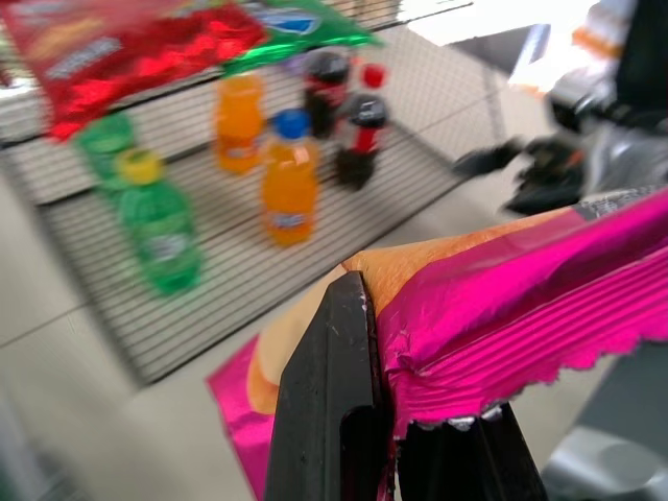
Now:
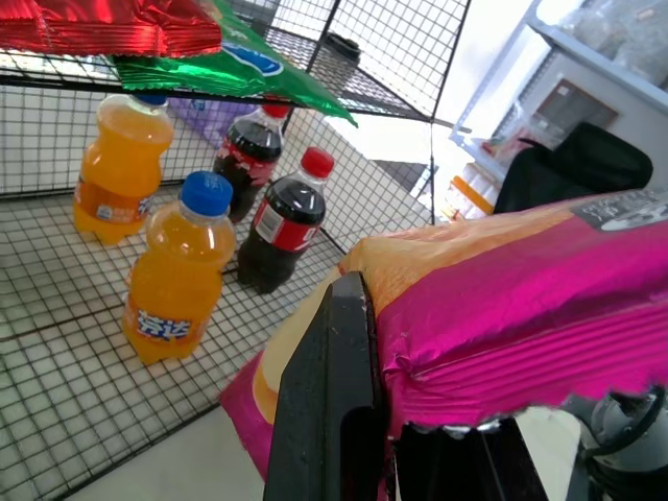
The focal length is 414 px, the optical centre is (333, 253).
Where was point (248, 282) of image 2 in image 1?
[348, 182]
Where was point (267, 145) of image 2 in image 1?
[332, 71]
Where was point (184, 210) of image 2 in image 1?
[280, 139]
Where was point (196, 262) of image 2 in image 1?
[295, 172]
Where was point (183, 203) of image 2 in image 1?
[281, 133]
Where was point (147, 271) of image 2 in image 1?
[269, 184]
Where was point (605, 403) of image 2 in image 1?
hidden
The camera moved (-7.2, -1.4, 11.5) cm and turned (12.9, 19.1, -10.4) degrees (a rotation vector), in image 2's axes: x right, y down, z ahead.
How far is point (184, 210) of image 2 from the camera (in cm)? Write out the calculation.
In image 1: (280, 139)
Lens distortion: small
With the camera's turn undone = (280, 139) rotated by (-12.9, -19.1, 10.4) degrees = (148, 208)
Parallax in x = 148 - 184 = -36 px
Pixels from centre = 148 - 333 = -185 px
Depth = (focal length * move right - pixels from centre * move ahead) / parallax = (414 * (-7.2) - (-185) * 11.5) / (-36) = (-2980.8 - (-2127.5)) / (-36) = -853.3 / (-36) = 23.7 cm
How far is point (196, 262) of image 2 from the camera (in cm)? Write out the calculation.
In image 1: (295, 172)
Lens distortion: small
With the camera's turn undone = (295, 172) rotated by (-12.9, -19.1, 10.4) degrees = (157, 245)
Parallax in x = 157 - 196 = -39 px
Pixels from centre = 157 - 333 = -176 px
Depth = (focal length * move right - pixels from centre * move ahead) / parallax = (414 * (-7.2) - (-176) * 11.5) / (-39) = (-2980.8 - (-2024)) / (-39) = -956.8 / (-39) = 24.5 cm
